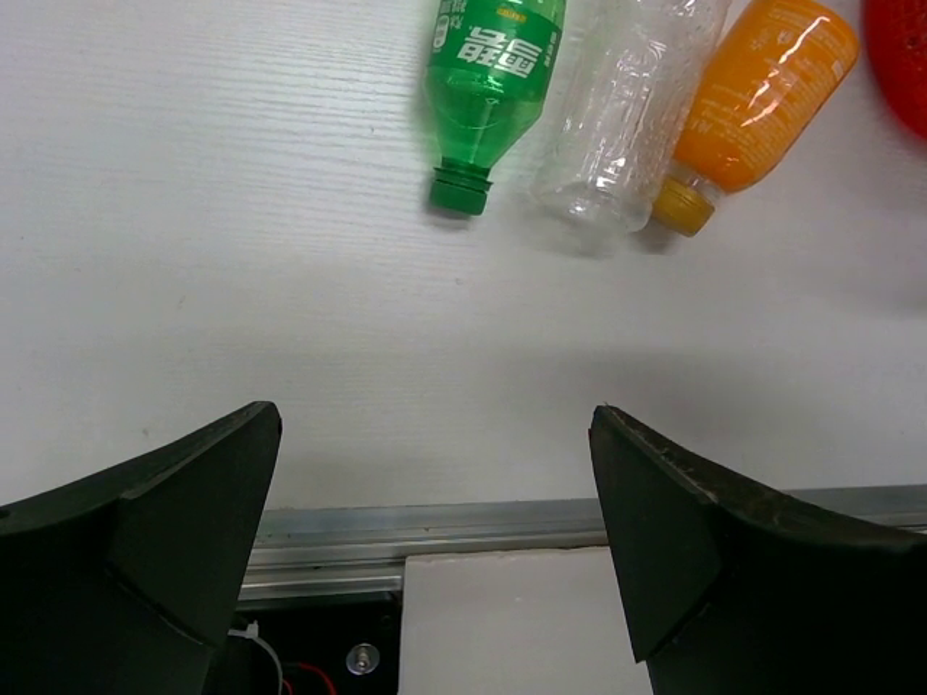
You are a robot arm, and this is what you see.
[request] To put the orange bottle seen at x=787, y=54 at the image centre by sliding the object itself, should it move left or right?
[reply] left
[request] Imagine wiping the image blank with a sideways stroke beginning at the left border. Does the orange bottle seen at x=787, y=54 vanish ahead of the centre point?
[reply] no
